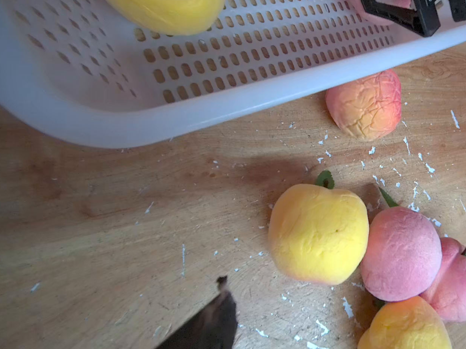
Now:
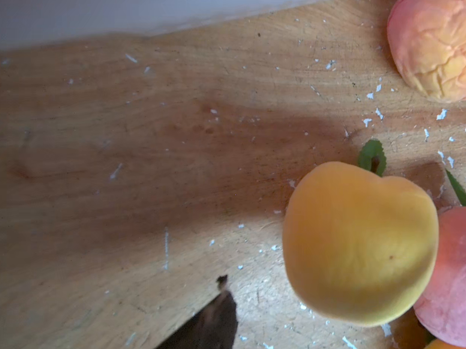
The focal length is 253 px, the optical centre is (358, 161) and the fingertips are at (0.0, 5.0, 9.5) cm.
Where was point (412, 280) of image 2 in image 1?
[351, 246]
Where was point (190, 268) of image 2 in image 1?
[200, 273]
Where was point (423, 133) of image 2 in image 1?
[360, 164]
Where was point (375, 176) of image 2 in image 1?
[324, 188]
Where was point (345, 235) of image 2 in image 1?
[308, 221]
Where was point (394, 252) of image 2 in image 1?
[338, 228]
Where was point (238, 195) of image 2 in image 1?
[234, 217]
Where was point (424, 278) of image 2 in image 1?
[360, 246]
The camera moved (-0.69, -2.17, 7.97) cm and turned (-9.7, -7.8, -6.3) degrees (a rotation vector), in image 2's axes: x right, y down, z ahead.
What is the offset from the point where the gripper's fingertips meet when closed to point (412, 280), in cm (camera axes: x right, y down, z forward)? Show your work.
Same point in image 1: (351, 246)
Lens distortion: small
Corrected for the turn = (351, 246) rotated by (9.7, 7.8, 6.3) degrees = (378, 201)
Disparity in y = 201 - 280 = -79 px
Pixels from centre = 201 - 161 = 40 px
Depth = (focal length × move down - pixels from centre × move ahead) / disparity = (253 × (-2.17) - 40 × 7.97) / (-79) = (-549.01 - 318.8) / (-79) = -867.81 / (-79) = 11.0 cm
Right of the camera ≈ 2.4 cm
Down from the camera ≈ 4.8 cm
From the fingertips = (right, down, depth) - fingertips = (2.4, 4.8, 11.0) - (0.0, 5.0, 9.5) = (2.4, -0.2, 1.5) cm
Would closing now pinch that exact spot? maybe
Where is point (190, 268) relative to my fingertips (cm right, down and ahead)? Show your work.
Same point in image 1: (200, 273)
Lens distortion: small
Corrected for the turn = (200, 273) rotated by (9.7, 7.8, 6.3) degrees = (243, 205)
Disparity in y = 205 - 268 = -63 px
Pixels from centre = 205 - 161 = 44 px
Depth = (focal length × move down - pixels from centre × move ahead) / disparity = (253 × (-2.17) - 44 × 7.97) / (-63) = (-549.01 - 350.68) / (-63) = -899.69 / (-63) = 14.3 cm
Right of the camera ≈ -9.5 cm
Down from the camera ≈ 5.7 cm
From the fingertips = (right, down, depth) - fingertips = (-9.5, 5.7, 14.3) - (0.0, 5.0, 9.5) = (-9.5, 0.7, 4.8) cm
Would closing now pinch that exact spot? no
